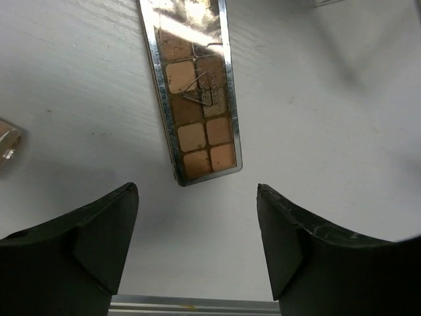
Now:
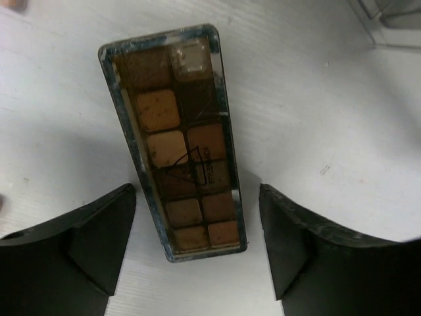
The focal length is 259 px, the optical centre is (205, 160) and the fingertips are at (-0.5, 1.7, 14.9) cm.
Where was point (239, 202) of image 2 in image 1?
[237, 128]
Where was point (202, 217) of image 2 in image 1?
[206, 142]
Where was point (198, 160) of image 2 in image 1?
[205, 87]
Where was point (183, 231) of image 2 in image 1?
[191, 155]
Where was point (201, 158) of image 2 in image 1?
[208, 85]
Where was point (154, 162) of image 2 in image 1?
[170, 89]
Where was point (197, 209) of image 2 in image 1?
[202, 134]
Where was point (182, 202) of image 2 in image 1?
[190, 126]
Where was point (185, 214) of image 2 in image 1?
[192, 141]
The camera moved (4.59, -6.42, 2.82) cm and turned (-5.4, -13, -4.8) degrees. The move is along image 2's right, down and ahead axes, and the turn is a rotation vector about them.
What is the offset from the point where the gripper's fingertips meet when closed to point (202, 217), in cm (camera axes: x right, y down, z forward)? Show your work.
Same point in image 1: (206, 142)
Lens distortion: small
Corrected for the turn = (206, 142) rotated by (5.4, 13, 4.8) degrees = (269, 119)
Parallax in y = 119 - 217 = -98 px
Pixels from centre = 119 - 160 = -41 px
Depth = (focal length × move down - pixels from centre × move ahead) / parallax = (259 × (-6.42) - (-41) × 2.82) / (-98) = (-1662.78 - (-115.62)) / (-98) = -1547.16 / (-98) = 15.8 cm
Right of the camera = (x - centre x) × depth / focal length = (202 - 205) × 15.8 / 259 = -0.2 cm
Down from the camera = (y - centre y) × depth / focal length = (217 - 160) × 15.8 / 259 = 3.5 cm
From the fingertips = (right, down, depth) - fingertips = (-0.2, 3.5, 15.8) - (-0.5, 1.7, 14.9) = (0.3, 1.8, 0.9) cm
Would the fingertips close on that exact spot? maybe
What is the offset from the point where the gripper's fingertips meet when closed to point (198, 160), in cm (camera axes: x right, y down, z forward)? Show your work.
Same point in image 1: (205, 87)
Lens distortion: small
Corrected for the turn = (205, 87) rotated by (5.4, 13, 4.8) degrees = (273, 60)
Parallax in y = 60 - 160 = -100 px
Pixels from centre = 60 - 160 = -100 px
Depth = (focal length × move down - pixels from centre × move ahead) / parallax = (259 × (-6.42) - (-100) × 2.82) / (-100) = (-1662.78 - (-282)) / (-100) = -1380.78 / (-100) = 13.8 cm
Right of the camera = (x - centre x) × depth / focal length = (198 - 205) × 13.8 / 259 = -0.4 cm
Down from the camera = (y - centre y) × depth / focal length = (160 - 160) × 13.8 / 259 = 0.0 cm
From the fingertips = (right, down, depth) - fingertips = (-0.4, 0.0, 13.8) - (-0.5, 1.7, 14.9) = (0.1, -1.7, -1.1) cm
Would the fingertips close on that exact spot? no
